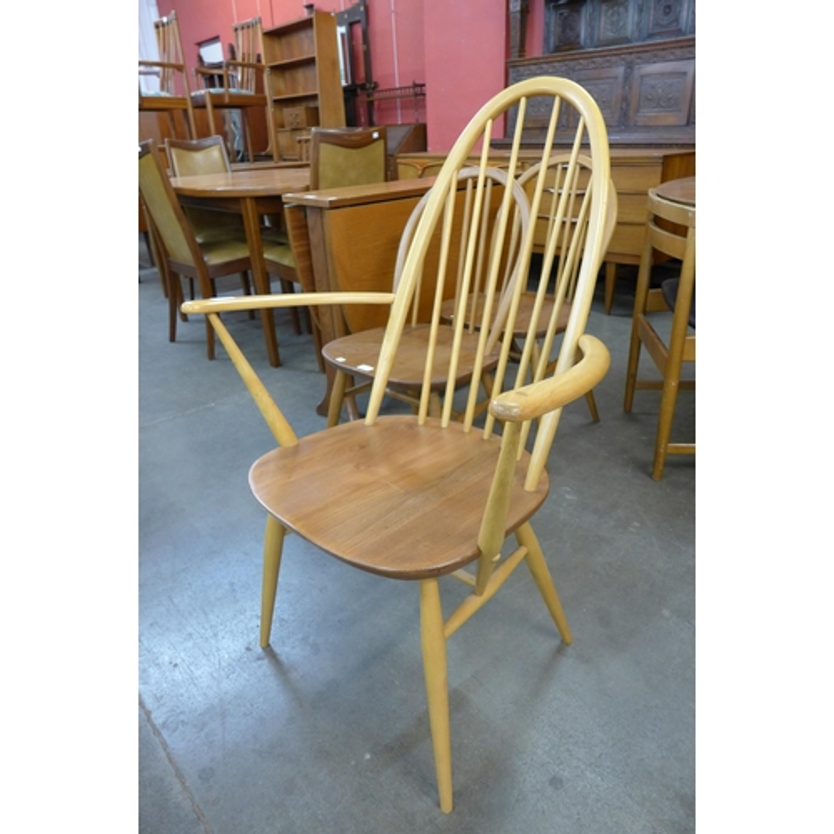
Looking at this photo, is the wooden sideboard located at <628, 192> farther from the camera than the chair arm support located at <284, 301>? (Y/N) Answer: Y
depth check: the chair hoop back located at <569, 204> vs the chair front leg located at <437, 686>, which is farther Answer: the chair hoop back
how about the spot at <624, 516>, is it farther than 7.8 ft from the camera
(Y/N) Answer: N
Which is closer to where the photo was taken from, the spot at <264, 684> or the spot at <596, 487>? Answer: the spot at <264, 684>
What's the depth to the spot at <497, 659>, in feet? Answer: ~4.3 ft
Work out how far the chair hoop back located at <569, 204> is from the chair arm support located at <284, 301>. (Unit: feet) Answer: ~1.7 ft
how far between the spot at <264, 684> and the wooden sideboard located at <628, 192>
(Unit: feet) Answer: ~7.8 ft
